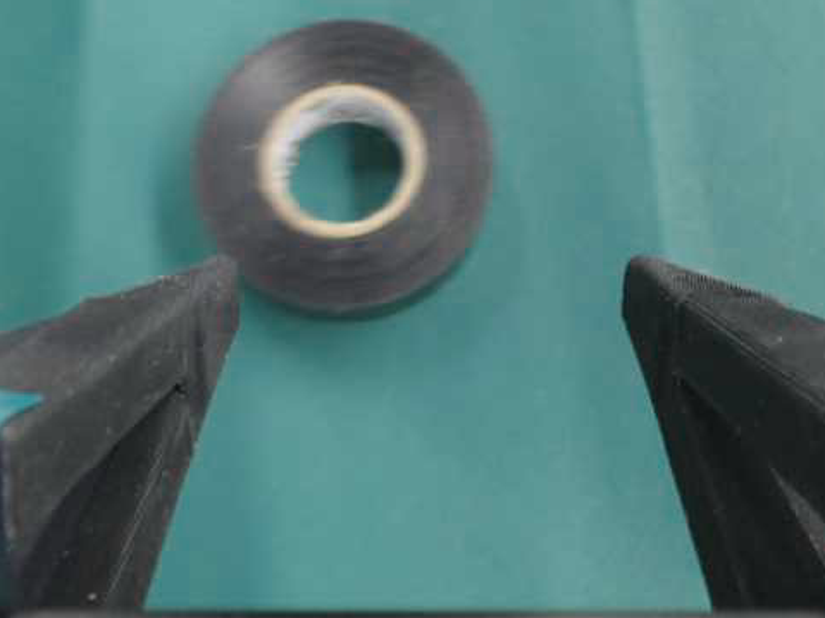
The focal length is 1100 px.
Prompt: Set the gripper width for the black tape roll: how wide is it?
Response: 6.7 centimeters

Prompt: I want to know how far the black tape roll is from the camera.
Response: 25.8 centimeters

